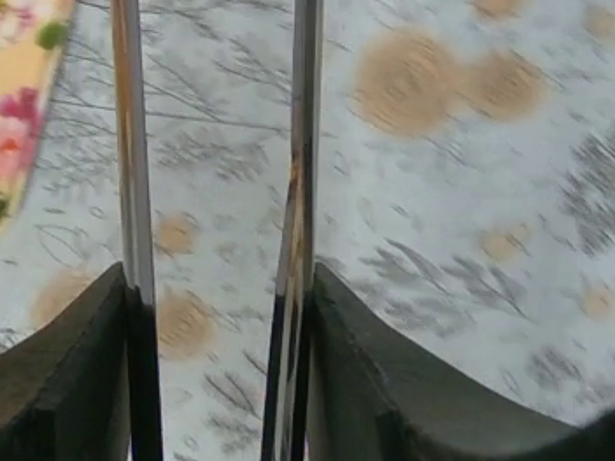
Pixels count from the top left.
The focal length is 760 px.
depth from camera for the spot at pixel x=183, y=411
a: 93 millimetres b: 319 millimetres c: 172 millimetres
Answer: b: 319 millimetres
How far off is the spot at pixel x=589, y=172 from whoever took this picture?
a: 333 millimetres b: 87 millimetres c: 170 millimetres d: 652 millimetres
Answer: a: 333 millimetres
Does the spot at pixel x=416, y=79 sit beyond the 100 millimetres mark from the camera?
a: No b: Yes
Answer: b: Yes
How long would a straight line from the spot at pixel x=598, y=246 to the spot at pixel x=452, y=356 be?
a: 77 millimetres b: 43 millimetres c: 24 millimetres d: 136 millimetres
Answer: a: 77 millimetres
Checking: how far is the spot at pixel x=221, y=70 from my camera right now?
a: 322 millimetres b: 661 millimetres
Answer: a: 322 millimetres
Compute the depth of the spot at pixel x=598, y=246 in camera coordinates.
a: 333 millimetres b: 208 millimetres c: 534 millimetres
Answer: a: 333 millimetres
